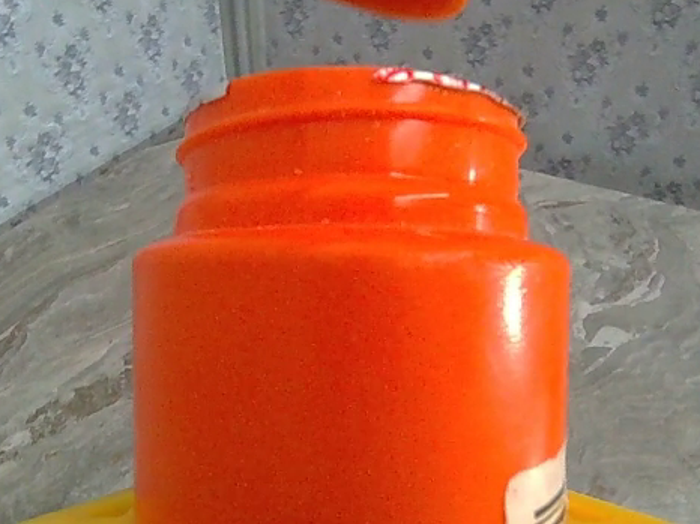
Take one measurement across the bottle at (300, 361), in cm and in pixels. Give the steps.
Physical size ≈ 4.4 cm
Edge pixels: (135, 361), (567, 361)
Size in pixels = 567 − 135 = 432 px
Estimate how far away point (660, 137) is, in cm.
60.6
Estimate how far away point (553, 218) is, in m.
0.551
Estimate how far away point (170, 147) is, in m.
0.655
